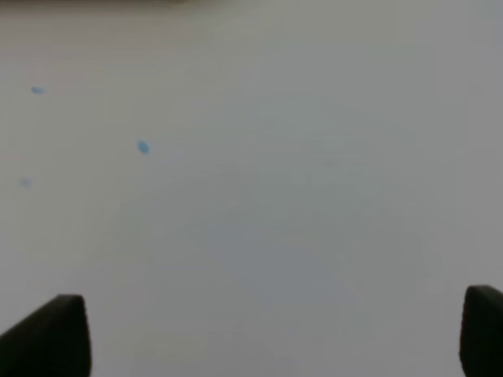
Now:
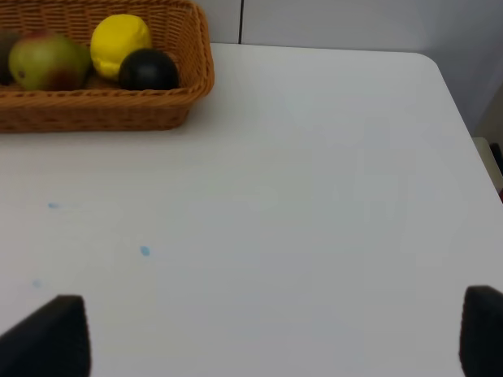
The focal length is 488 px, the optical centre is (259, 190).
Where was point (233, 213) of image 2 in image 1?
[242, 105]
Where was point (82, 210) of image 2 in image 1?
[70, 97]
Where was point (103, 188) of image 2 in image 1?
[92, 69]
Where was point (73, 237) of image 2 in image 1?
[61, 129]
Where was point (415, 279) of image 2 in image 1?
[442, 186]
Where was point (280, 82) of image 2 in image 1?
out of view
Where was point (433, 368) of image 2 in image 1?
[453, 283]
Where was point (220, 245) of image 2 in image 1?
[227, 143]
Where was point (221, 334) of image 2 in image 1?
[228, 243]
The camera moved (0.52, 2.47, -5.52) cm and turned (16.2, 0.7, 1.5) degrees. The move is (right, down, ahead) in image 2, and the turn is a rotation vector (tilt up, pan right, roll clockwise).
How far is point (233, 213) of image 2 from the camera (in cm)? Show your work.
Same point in image 1: (242, 105)
Lens distortion: small
Corrected for the turn = (242, 105) rotated by (-16.2, -0.7, -1.5) degrees = (236, 245)
Shift in y = 245 - 213 = 32 px
Pixels from centre = 245 - 190 = 55 px
Depth = (focal length * move down - pixels from centre * move ahead) / shift = (488 * 2.47 - 55 * (-5.52)) / 32 = (1205.36 - (-303.6)) / 32 = 1508.96 / 32 = 47.2 cm
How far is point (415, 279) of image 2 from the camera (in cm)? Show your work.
Same point in image 1: (442, 186)
Lens distortion: small
Corrected for the turn = (442, 186) rotated by (-16.2, -0.7, -1.5) degrees = (444, 322)
Shift in y = 322 - 279 = 43 px
Pixels from centre = 322 - 190 = 132 px
Depth = (focal length * move down - pixels from centre * move ahead) / shift = (488 * 2.47 - 132 * (-5.52)) / 43 = (1205.36 - (-728.64)) / 43 = 1934 / 43 = 45.0 cm
